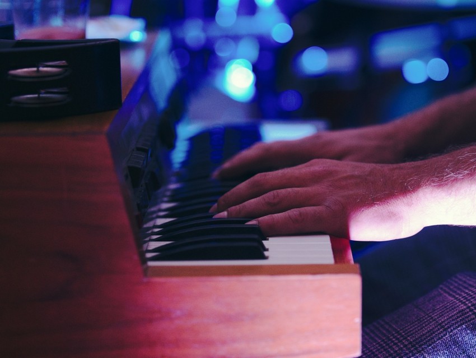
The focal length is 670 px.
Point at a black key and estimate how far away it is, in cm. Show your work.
Position in the image: (212, 248)
Edges: (148, 252), (264, 246)
Span in the image = √((264 − 148)² + (252 − 246)²) = 116 px
True span ≈ 9.1 cm
Distance from the camera = focal length × true span ÷ span in the image = 670 × 9.1 ÷ 116 = 52.6 cm
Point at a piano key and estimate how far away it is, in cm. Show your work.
Position in the image: (274, 253)
Edges: (149, 261), (331, 248)
Span in the image = √((331 − 149)² + (261 − 248)²) = 182 px
True span ≈ 14.4 cm
Distance from the camera = focal length × true span ÷ span in the image = 670 × 14.4 ÷ 182 = 53.0 cm
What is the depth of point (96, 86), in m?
0.509
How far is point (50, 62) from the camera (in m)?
0.491
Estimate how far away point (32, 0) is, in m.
0.630
